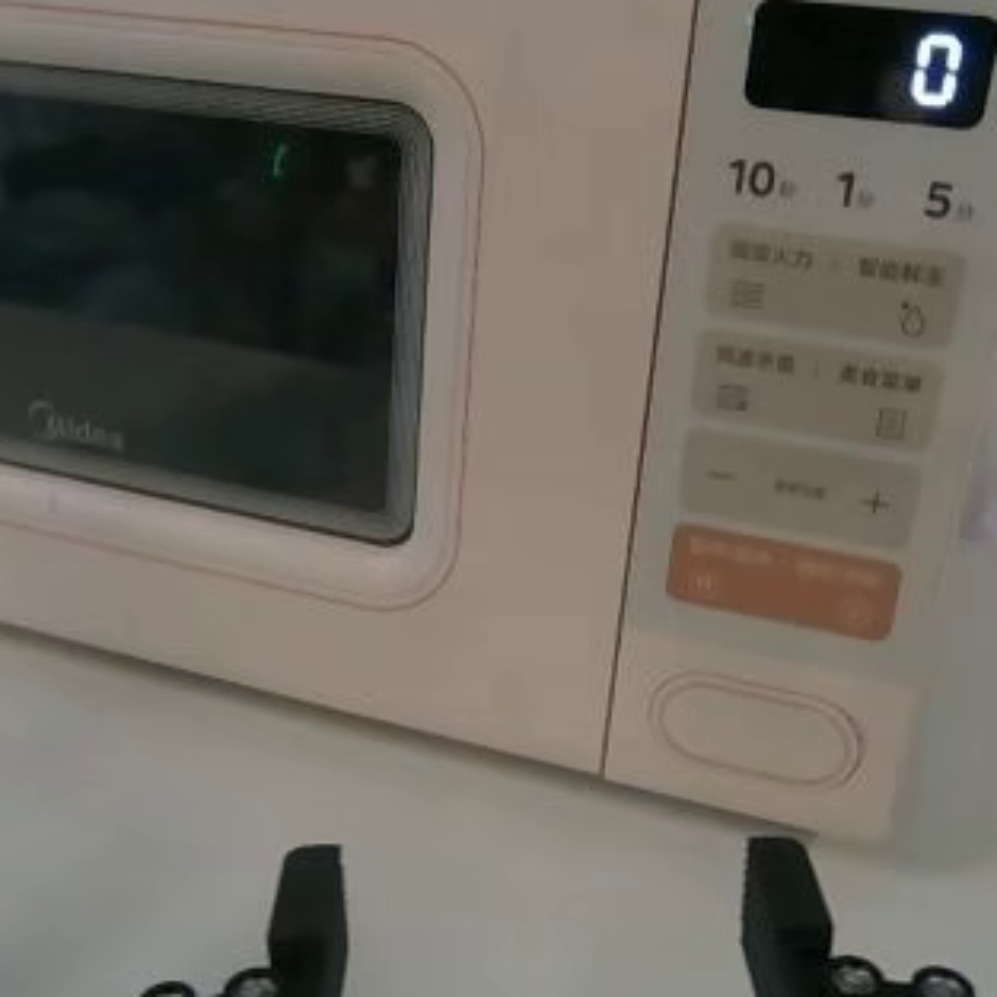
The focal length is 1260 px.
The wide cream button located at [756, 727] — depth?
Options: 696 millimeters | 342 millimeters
342 millimeters
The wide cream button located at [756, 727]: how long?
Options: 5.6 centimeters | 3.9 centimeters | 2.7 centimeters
5.6 centimeters
